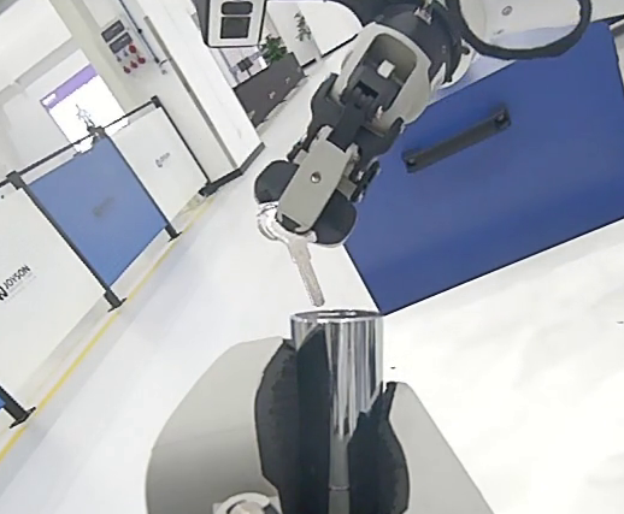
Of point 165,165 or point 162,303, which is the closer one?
point 162,303

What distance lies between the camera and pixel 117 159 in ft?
18.42

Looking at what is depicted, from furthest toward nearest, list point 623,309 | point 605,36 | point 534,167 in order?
point 534,167, point 605,36, point 623,309

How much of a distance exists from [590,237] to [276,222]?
53.5 cm

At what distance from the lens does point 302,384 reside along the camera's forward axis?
0.12 metres

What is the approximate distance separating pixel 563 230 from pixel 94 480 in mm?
2145

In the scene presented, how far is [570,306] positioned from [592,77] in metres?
0.29

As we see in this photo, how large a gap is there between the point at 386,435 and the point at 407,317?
68.2cm

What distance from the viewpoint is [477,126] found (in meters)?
0.76

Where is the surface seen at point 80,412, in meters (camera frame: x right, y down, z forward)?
(-1.269, 0.830, 3.085)

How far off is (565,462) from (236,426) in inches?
15.82

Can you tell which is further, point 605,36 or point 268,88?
point 268,88

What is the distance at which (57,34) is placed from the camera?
634.2 cm

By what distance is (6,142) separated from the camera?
250.28 inches

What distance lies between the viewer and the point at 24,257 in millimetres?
4192

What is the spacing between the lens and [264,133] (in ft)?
25.83

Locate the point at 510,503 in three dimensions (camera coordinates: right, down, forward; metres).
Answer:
(0.154, 0.187, 0.411)

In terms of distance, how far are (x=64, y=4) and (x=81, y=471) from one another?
4747mm

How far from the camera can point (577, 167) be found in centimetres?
76.1

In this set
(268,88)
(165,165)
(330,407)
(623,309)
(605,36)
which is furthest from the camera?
(268,88)

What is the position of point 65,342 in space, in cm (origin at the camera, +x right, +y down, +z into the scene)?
(-179.8, 61.3, 424.2)

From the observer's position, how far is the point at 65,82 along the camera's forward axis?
6290 millimetres

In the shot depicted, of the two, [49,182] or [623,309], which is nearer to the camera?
[623,309]
